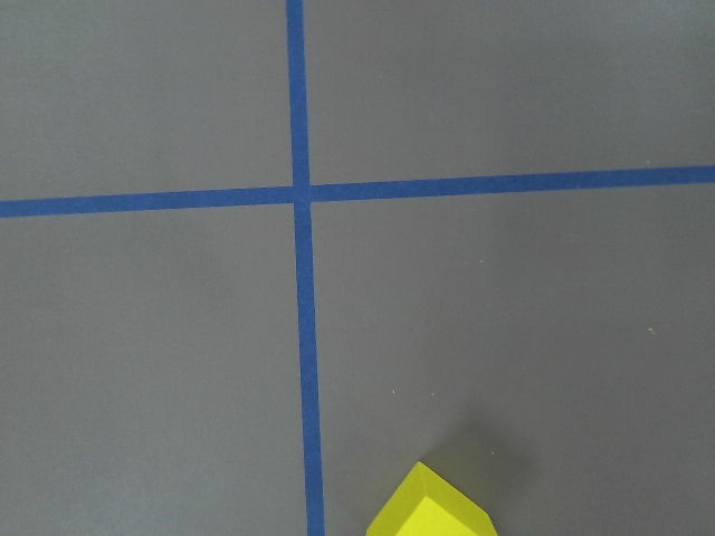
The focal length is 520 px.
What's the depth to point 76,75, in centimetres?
roughly 24.6 centimetres
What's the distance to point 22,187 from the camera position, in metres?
roughly 0.244 metres
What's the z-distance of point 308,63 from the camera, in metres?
roughly 0.245 metres
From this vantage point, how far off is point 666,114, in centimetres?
roughly 24.3 centimetres
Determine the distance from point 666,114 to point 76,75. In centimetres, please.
roughly 28.0 centimetres
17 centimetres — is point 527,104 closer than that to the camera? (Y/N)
N
